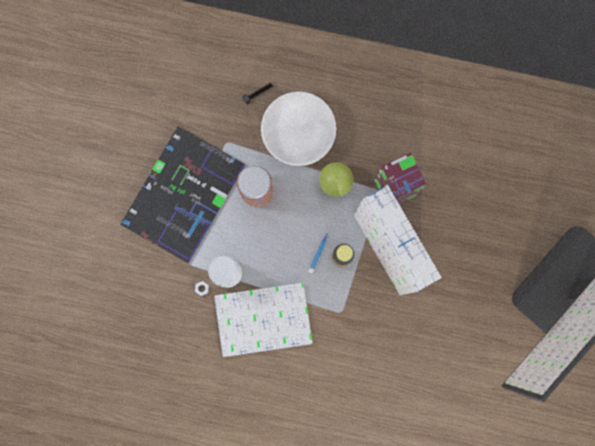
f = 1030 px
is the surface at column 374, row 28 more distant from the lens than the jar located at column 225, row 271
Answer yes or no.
yes
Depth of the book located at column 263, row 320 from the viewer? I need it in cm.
213 cm
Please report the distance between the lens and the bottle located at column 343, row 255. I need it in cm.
201 cm
